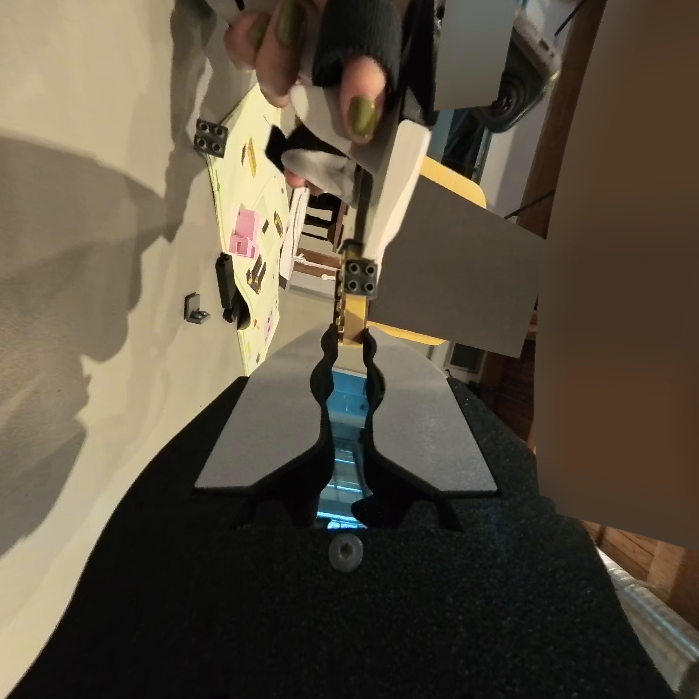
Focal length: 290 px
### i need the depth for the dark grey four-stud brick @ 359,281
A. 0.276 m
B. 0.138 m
B

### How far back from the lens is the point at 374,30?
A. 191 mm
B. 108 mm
B

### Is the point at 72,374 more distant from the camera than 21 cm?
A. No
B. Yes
A

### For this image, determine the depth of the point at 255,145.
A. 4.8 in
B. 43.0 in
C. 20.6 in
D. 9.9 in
D

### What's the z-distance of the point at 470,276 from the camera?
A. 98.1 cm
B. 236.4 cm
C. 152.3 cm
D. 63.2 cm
D

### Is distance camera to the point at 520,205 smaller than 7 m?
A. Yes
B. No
A

